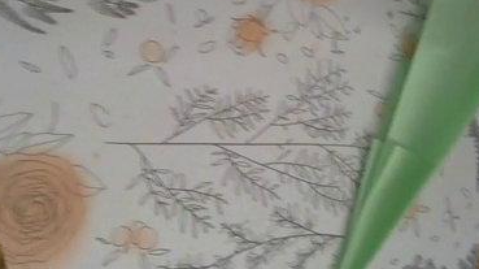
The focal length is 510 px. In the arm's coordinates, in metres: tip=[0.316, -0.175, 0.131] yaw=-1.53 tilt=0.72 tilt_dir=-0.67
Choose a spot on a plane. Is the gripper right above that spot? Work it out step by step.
Plane: at (417, 142)
Going straight down, the gripper lands at: (89, 176)
Error right in the image ≈ 0.180 m
Error up in the image ≈ 0.004 m
Image right, in the arm's axes = (cos(yaw), sin(yaw)) = (cos(-1.53), sin(-1.53)) = (0.041, -0.999)
Image up, in the arm's axes = (-sin(yaw), cos(yaw)) = (0.999, 0.041)
Move = error right × image right + error up × image up = 0.180 × (0.041, -0.999) + 0.004 × (0.999, 0.041) = (0.011, -0.180) m
New position = tip + move = (0.316, -0.175) + (0.011, -0.180) = (0.327, -0.355) m
Distance to move = √(0.011² + (-0.180)²) = 0.180 m
Lined up (within 0.02 m)? 0.180 ≥ 0.02, so no
